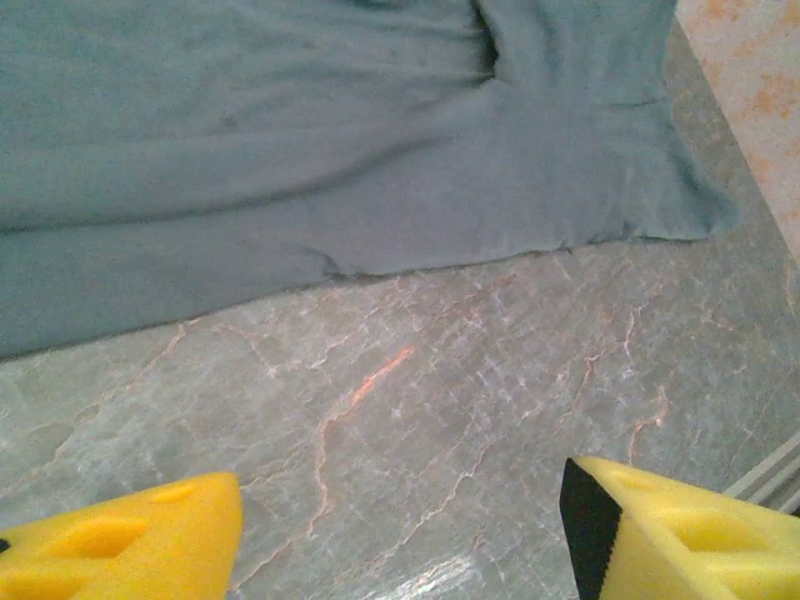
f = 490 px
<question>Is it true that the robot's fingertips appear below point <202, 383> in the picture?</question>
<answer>Yes.</answer>
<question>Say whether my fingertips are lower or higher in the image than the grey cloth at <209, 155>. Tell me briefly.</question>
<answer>In the image, the fingertips appear lower than the grey cloth at <209, 155>.</answer>
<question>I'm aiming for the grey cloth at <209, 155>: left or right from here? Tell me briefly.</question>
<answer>Left!</answer>
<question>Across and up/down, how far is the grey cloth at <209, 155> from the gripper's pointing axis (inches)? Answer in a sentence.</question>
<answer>It's 4.5 inches left and 0.9 inches up.</answer>
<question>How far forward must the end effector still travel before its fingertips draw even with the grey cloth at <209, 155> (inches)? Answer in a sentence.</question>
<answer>I'd say 9.0 inches.</answer>
